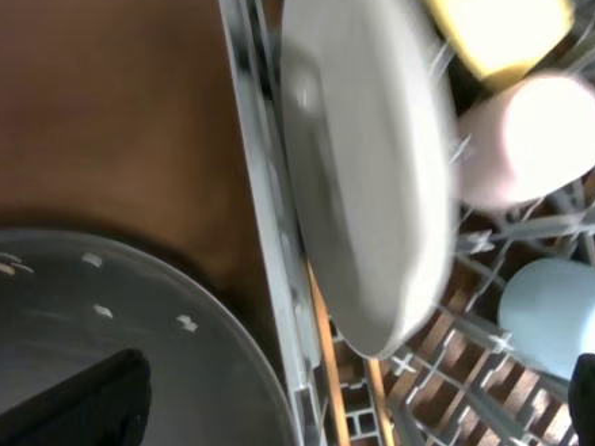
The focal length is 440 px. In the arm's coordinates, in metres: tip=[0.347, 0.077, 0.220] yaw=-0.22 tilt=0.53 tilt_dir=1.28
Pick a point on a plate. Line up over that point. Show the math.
Plate: at (362, 174)
Where the gripper would land: (347, 312)
Offset right in the image ≈ 0.004 m
Offset up in the image ≈ 0.058 m
Image right, in the arm's axes = (cos(yaw), sin(yaw)) = (cos(-0.22), sin(-0.22)) = (0.976, -0.218)
Image up, in the arm's axes = (-sin(yaw), cos(yaw)) = (0.218, 0.976)
Move = offset right · image right + offset up · image up = 0.004 · (0.976, -0.218) + 0.058 · (0.218, 0.976) = (0.017, 0.056) m
Goal = tip + move = (0.347, 0.077) + (0.017, 0.056) = (0.364, 0.133) m
Length of the move = √(0.017² + 0.056²) = 0.059 m
Lined up already (within 0.02 m)? 0.059 ≥ 0.02, so no
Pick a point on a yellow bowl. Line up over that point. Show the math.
Yellow bowl: at (491, 12)
Where the gripper would land: (347, 312)
Offset right in the image ≈ 0.072 m
Offset up in the image ≈ 0.150 m
Image right, in the arm's axes = (cos(yaw), sin(yaw)) = (cos(-0.22), sin(-0.22)) = (0.976, -0.218)
Image up, in the arm's axes = (-sin(yaw), cos(yaw)) = (0.218, 0.976)
Move = offset right · image right + offset up · image up = 0.072 · (0.976, -0.218) + 0.150 · (0.218, 0.976) = (0.103, 0.131) m
Goal = tip + move = (0.347, 0.077) + (0.103, 0.131) = (0.450, 0.208) m
Length of the move = √(0.103² + 0.131²) = 0.167 m
Lined up already (within 0.02 m)? 0.167 ≥ 0.02, so no
